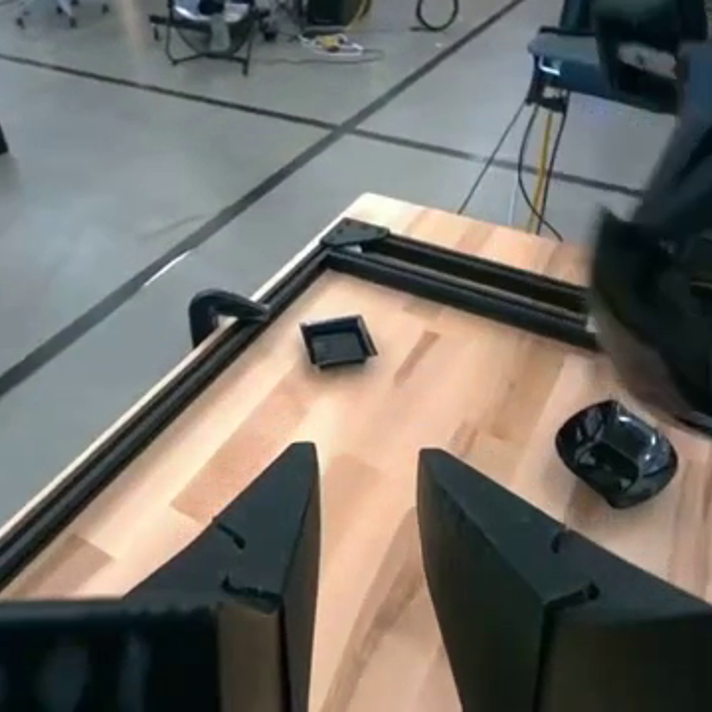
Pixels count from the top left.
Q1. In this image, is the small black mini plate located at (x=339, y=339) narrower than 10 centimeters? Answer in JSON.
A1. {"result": true}

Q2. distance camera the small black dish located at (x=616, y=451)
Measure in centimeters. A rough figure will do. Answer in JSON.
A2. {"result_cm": 49}

